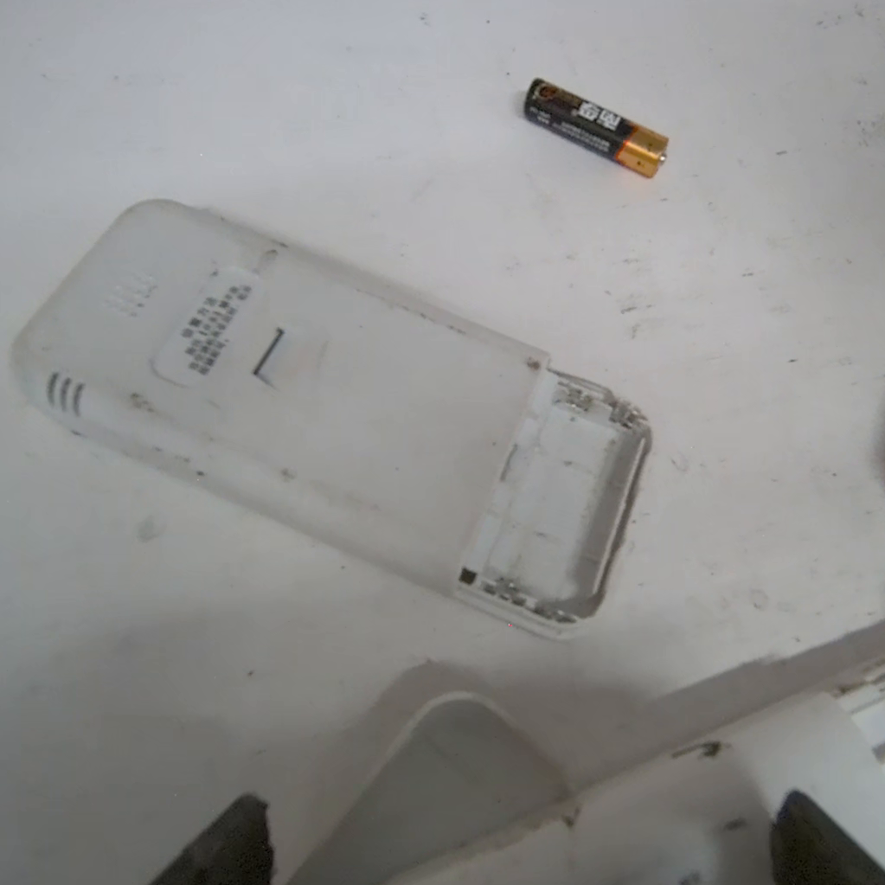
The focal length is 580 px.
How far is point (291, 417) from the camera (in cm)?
11.8
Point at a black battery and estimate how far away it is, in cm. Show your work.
Location: (556, 108)
Endpoints: (526, 95), (664, 160)
Apparent size = sqrt((664 - 526)^2 + (160 - 95)^2) = 153 px
True size ≈ 4.4 cm
Depth = focal length * true size / apparent size = 580 * 4.4 / 153 = 16.7 cm
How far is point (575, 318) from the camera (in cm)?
15.2
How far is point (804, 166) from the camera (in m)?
0.180
